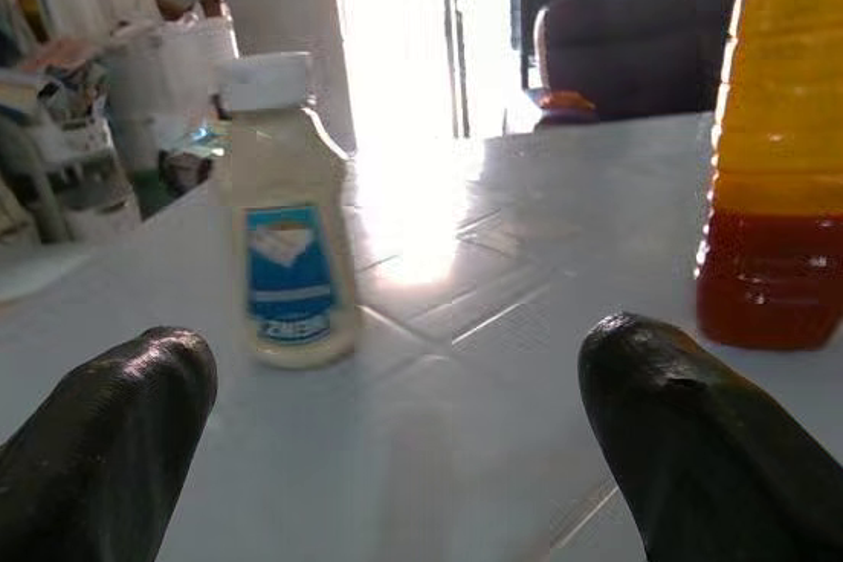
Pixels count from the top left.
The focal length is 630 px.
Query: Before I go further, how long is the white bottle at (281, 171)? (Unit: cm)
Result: Approx. 14.2 centimeters.
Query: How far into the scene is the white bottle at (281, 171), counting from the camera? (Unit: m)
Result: Approx. 0.269 meters.
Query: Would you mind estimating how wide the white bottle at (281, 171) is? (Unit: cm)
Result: Approx. 4.9 centimeters.
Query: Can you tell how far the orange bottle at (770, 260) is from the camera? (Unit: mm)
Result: Approx. 257 millimeters.
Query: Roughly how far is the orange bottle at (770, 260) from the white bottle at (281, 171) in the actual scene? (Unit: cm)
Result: Approx. 20.8 centimeters.
